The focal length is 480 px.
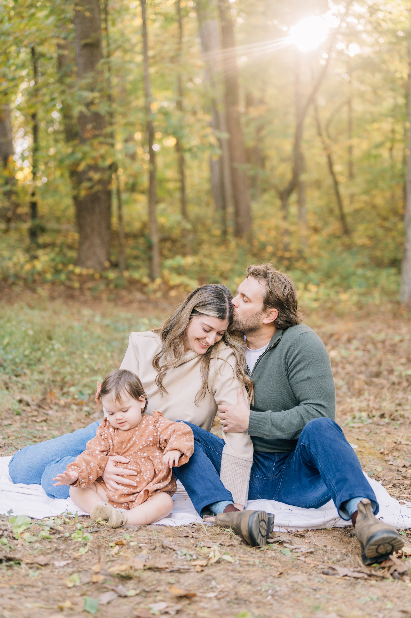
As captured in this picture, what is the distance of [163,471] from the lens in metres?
2.87

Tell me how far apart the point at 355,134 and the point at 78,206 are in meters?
12.4

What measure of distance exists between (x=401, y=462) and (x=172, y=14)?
10303 mm

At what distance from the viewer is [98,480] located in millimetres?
2994

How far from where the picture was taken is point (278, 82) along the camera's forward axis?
1820 centimetres

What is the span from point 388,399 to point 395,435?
914mm

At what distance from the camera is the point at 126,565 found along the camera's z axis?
2277mm

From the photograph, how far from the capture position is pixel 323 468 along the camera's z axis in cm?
261

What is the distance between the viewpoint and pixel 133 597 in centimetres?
204

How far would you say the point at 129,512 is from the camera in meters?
2.80

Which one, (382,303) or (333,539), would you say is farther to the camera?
(382,303)

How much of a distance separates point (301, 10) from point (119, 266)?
23.0 ft

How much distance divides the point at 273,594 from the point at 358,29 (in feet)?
41.0

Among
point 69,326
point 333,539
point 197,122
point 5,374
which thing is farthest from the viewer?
point 197,122

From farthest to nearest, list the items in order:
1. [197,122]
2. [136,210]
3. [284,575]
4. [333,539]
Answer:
[136,210] > [197,122] > [333,539] > [284,575]

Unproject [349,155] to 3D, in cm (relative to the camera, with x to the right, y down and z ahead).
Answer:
(554, -590, 1864)

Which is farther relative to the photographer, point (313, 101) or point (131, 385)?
point (313, 101)

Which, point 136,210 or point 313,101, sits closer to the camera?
point 136,210

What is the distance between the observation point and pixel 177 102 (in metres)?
11.6

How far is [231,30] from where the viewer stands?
13.2 meters

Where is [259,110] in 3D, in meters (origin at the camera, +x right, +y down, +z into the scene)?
(1.87, -6.92, 16.88)

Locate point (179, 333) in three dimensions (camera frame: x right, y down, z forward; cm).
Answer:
(-17, 16, 320)

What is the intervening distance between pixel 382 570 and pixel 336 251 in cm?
1370
